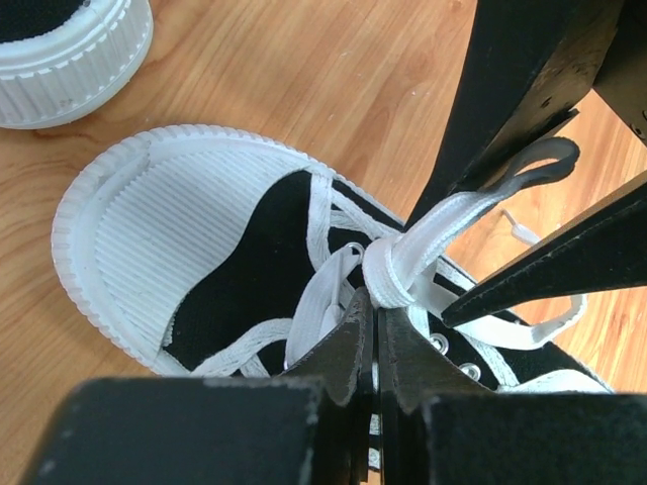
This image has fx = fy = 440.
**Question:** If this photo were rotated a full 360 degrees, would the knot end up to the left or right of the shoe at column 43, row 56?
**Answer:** Right

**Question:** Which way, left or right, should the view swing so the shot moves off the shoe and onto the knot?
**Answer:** Right

